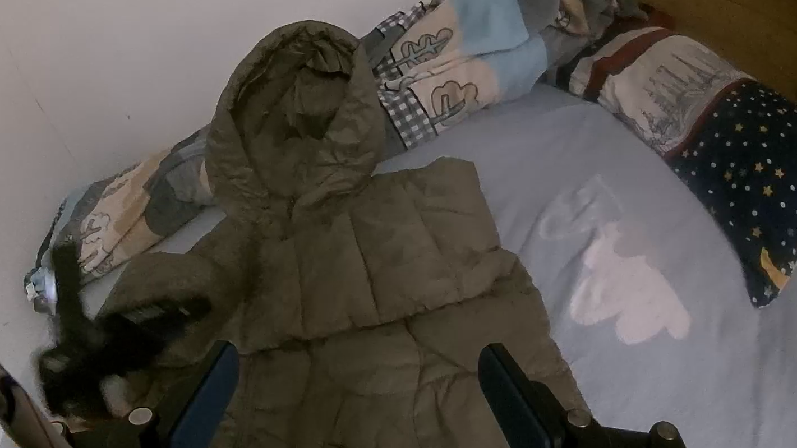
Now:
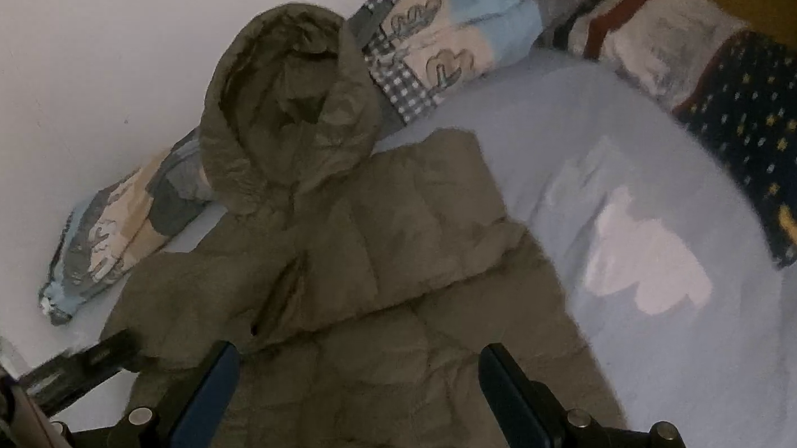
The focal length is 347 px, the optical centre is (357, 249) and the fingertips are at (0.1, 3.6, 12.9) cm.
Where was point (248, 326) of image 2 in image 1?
[244, 329]
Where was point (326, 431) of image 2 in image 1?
[326, 432]
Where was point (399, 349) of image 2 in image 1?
[391, 362]
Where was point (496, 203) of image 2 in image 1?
[491, 231]
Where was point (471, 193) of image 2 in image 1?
[468, 219]
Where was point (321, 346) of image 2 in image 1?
[314, 355]
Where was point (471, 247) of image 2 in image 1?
[466, 271]
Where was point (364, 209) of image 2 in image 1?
[364, 226]
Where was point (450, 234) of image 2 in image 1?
[447, 257]
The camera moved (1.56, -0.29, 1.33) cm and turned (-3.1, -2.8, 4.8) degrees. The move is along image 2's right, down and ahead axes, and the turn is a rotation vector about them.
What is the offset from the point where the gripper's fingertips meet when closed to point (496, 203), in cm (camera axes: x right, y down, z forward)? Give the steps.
In image 1: (491, 231)
Lens distortion: too large to triangulate
Estimated depth ≈ 28.5 cm
Right of the camera ≈ 12.2 cm
Down from the camera ≈ -4.1 cm
Offset = (right, down, depth) - fingertips = (12.2, -4.1, 28.5) - (0.1, 3.6, 12.9) = (12.1, -7.7, 15.6) cm
Would closing now pinch that exact spot? no
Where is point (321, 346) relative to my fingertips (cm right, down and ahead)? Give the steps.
In image 1: (314, 355)
Lens distortion: small
With the camera's turn undone = (314, 355) rotated by (3.1, 2.8, -4.8) degrees = (340, 337)
Disparity in x = 340 - 321 = 19 px
Pixels from centre = 340 - 357 = -17 px
Depth = (focal length × move right - pixels from centre × move ahead) / disparity = (347 × 1.56 - (-17) × 1.33) / 19 = (541.32 - (-22.61)) / 19 = 563.93 / 19 = 29.7 cm
Right of the camera ≈ -3.2 cm
Down from the camera ≈ 8.6 cm
Offset = (right, down, depth) - fingertips = (-3.2, 8.6, 29.7) - (0.1, 3.6, 12.9) = (-3.3, 5.0, 16.8) cm
Would closing now pinch that exact spot? no
